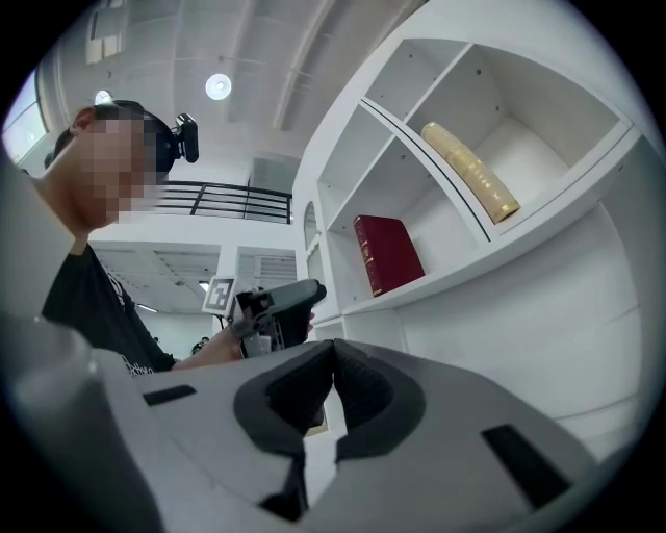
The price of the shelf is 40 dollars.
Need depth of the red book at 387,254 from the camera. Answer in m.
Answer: 0.38 meters
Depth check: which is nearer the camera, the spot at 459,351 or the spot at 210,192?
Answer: The spot at 459,351
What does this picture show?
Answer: It shows a gripper's view of a person holding a handheld device beside white shelves with a couple of books on them.
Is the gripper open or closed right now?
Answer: The gripper looks closed or nearly so, with its tips meeting.
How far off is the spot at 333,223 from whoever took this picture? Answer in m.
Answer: 0.56 meters
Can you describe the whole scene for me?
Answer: A wide, round-edged view looks past a grey gripper with black pads toward white shelving that holds a dark red book and a gold-coloured one. On the left, a person in a dark top with a blurred face wears a head-mounted device and holds another grey and black device. Behind them is a bright white interior with a dark railing on an upper level and lights on the ceiling.
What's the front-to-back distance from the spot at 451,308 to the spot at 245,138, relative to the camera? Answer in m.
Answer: 2.17 meters
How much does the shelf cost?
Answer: 40 dollars
